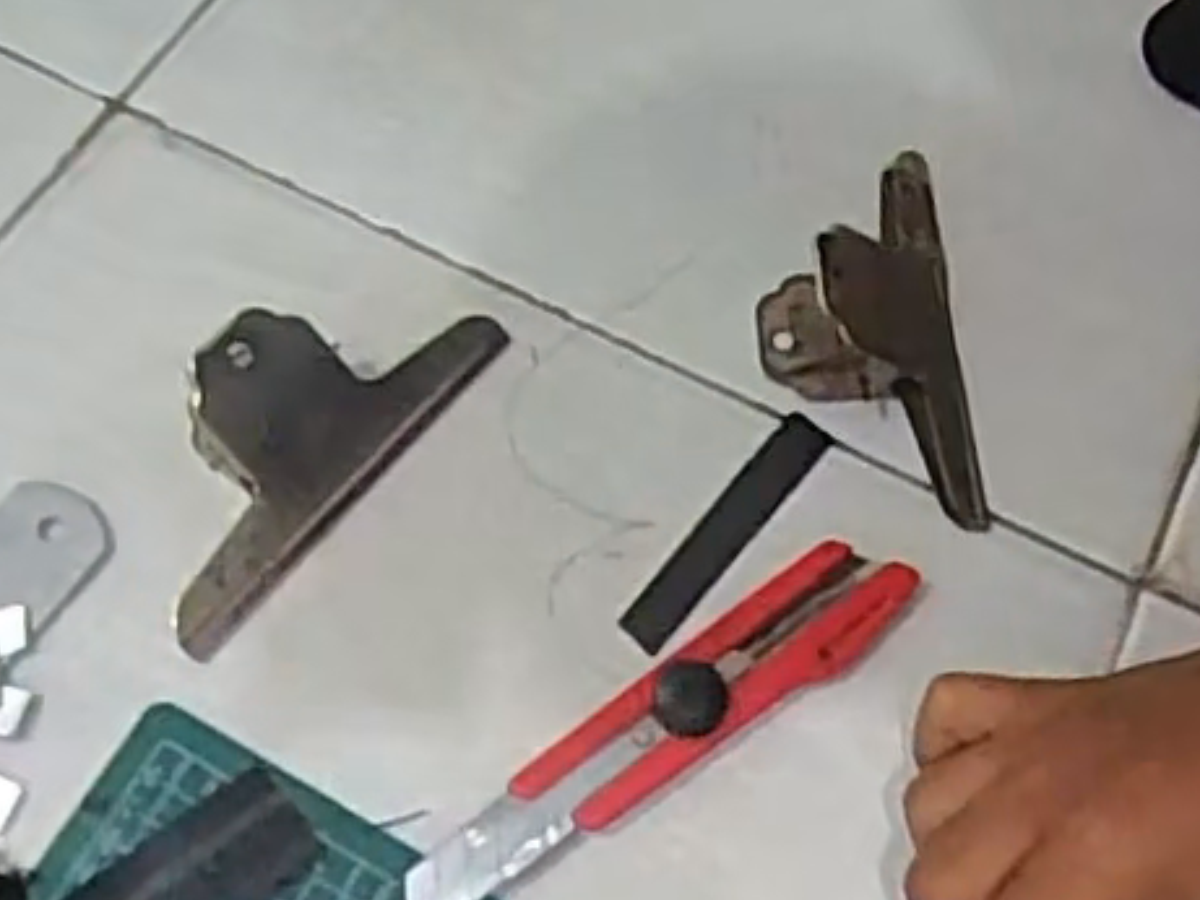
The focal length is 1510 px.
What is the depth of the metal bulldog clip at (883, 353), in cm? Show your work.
Edges: (902, 151), (968, 531)
Actual size ~ 12.7 cm
Size in pixels = sqrt((968 - 902)**2 + (531 - 151)**2) = 386 px
Distance = focal length * actual size / size in pixels = 1510 * 12.7 / 386 = 49.7 cm
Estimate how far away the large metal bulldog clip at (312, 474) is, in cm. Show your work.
Edges: (493, 317), (179, 646)
Actual size ~ 14.4 cm
Size in pixels = sqrt((493 - 179)**2 + (646 - 317)**2) = 455 px
Distance = focal length * actual size / size in pixels = 1510 * 14.4 / 455 = 47.8 cm
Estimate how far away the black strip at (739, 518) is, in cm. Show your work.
Edges: (815, 423), (634, 641)
Actual size ~ 9.0 cm
Size in pixels = sqrt((815 - 634)**2 + (641 - 423)**2) = 283 px
Distance = focal length * actual size / size in pixels = 1510 * 9.0 / 283 = 48.0 cm
